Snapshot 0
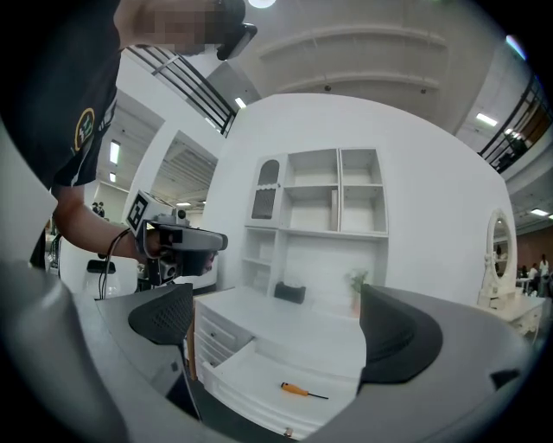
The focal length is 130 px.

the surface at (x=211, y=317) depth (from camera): 22 in
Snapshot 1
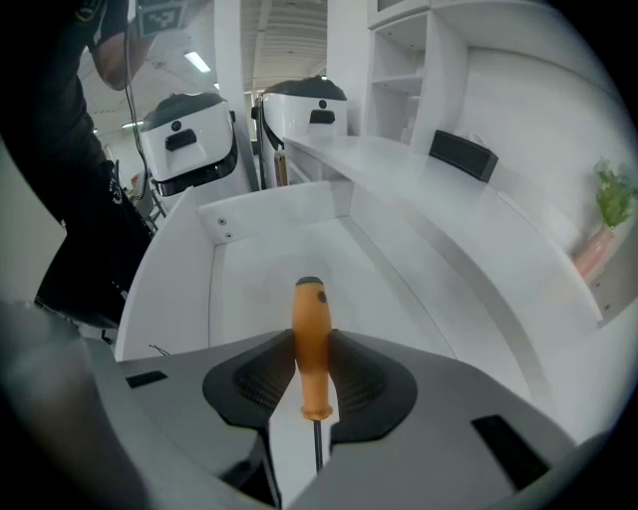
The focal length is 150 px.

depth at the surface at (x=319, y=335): 4 in
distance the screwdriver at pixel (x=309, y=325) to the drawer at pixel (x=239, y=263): 7 in
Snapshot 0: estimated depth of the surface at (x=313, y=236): 40 in
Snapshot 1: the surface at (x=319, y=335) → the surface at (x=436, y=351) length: 7 in
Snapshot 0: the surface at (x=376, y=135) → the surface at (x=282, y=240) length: 56 in
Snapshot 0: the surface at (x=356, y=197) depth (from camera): 36 in
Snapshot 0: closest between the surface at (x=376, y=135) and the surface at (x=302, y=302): the surface at (x=302, y=302)
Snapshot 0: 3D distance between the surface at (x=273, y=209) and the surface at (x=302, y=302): 28 in
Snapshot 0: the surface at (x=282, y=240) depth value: 39 in
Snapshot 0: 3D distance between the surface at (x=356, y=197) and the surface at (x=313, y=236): 18 in
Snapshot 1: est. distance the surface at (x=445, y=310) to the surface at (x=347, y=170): 9 in
